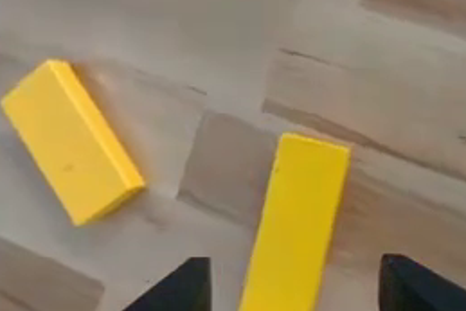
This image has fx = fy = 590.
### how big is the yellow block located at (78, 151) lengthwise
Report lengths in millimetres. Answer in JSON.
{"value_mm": 61}

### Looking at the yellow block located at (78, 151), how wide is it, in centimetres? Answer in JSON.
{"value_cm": 3}

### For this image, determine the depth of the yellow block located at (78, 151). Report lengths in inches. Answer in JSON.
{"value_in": 9}

